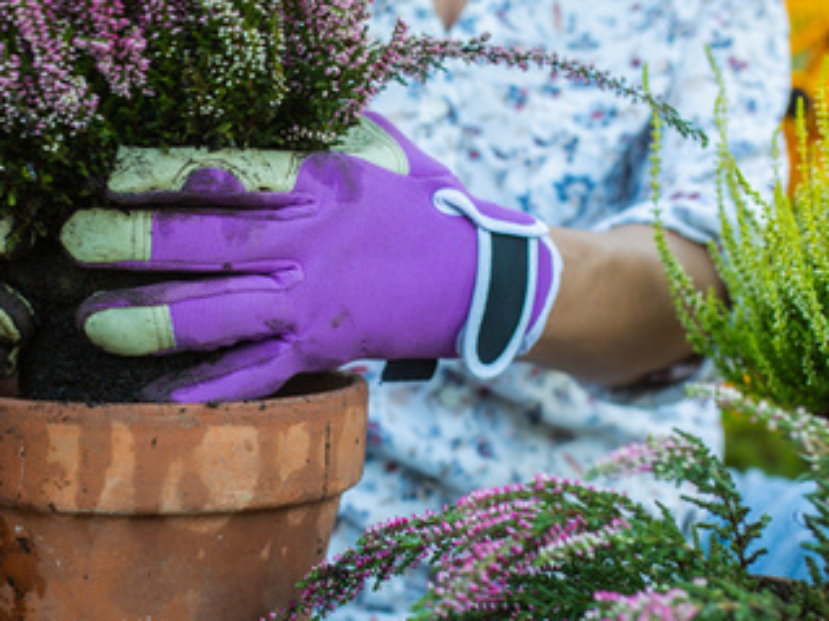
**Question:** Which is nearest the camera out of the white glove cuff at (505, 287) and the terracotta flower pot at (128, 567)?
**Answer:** Comparing the white glove cuff at (505, 287) and the terracotta flower pot at (128, 567), the smaller distance from the camera belongs to the terracotta flower pot.

